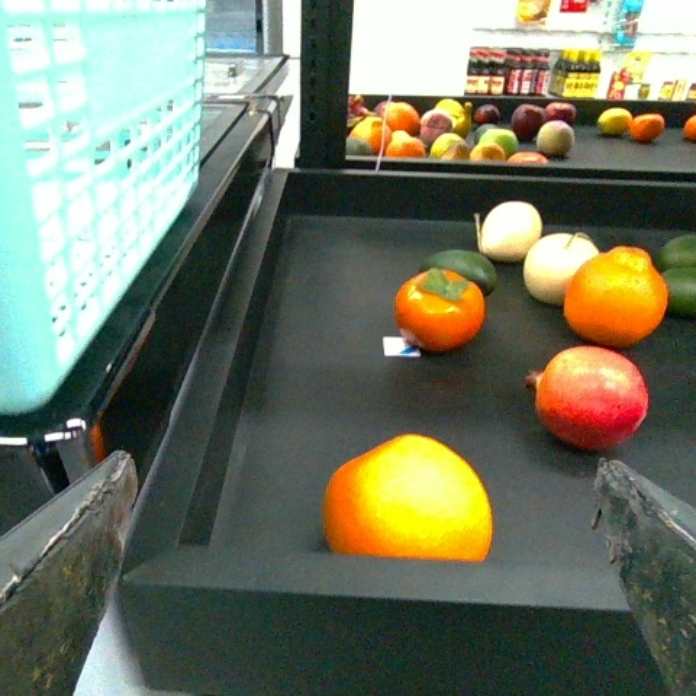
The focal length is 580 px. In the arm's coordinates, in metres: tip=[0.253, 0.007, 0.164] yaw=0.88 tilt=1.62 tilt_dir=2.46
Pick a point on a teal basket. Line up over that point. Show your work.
Teal basket: pixel (25, 205)
Going straight down, the gripper lands: below the image
Offset right in the image ≈ -0.102 m
Offset up in the image ≈ 0.106 m
Image right, in the arm's axes = (cos(yaw), sin(yaw)) = (cos(0.88), sin(0.88)) = (0.637, 0.771)
Image up, in the arm's axes = (-sin(yaw), cos(yaw)) = (-0.771, 0.637)
Move = offset right × image right + offset up × image up = -0.102 × (0.637, 0.771) + 0.106 × (-0.771, 0.637) = (-0.147, -0.011) m
Goal = tip + move = (0.253, 0.007) + (-0.147, -0.011) = (0.106, -0.004) m
Distance to move = √((-0.147)² + (-0.011)²) = 0.147 m
Lined up to begin with (within 0.02 m)? 0.147 ≥ 0.02, so no
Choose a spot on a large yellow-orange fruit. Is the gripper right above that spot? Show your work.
Large yellow-orange fruit: pixel (409, 500)
Going straight down, the gripper lands: below the image
Offset right in the image ≈ 0.048 m
Offset up in the image ≈ 0.160 m
Image right, in the arm's axes = (cos(yaw), sin(yaw)) = (cos(0.88), sin(0.88)) = (0.637, 0.771)
Image up, in the arm's axes = (-sin(yaw), cos(yaw)) = (-0.771, 0.637)
Move = offset right × image right + offset up × image up = 0.048 × (0.637, 0.771) + 0.160 × (-0.771, 0.637) = (-0.093, 0.139) m
Goal = tip + move = (0.253, 0.007) + (-0.093, 0.139) = (0.160, 0.146) m
Distance to move = √((-0.093)² + 0.139²) = 0.167 m
Lined up (within 0.02 m)? 0.167 ≥ 0.02, so no
